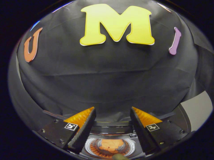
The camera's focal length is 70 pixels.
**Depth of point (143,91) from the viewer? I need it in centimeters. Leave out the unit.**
50

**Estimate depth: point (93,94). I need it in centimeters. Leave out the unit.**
50

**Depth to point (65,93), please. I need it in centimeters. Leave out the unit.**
50

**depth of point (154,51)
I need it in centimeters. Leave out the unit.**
31

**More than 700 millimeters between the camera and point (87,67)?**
no

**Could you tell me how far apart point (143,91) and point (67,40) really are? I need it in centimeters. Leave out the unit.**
64

